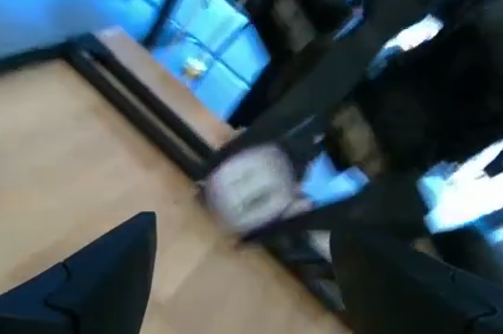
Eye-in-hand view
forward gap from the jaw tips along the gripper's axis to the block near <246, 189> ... 47 mm
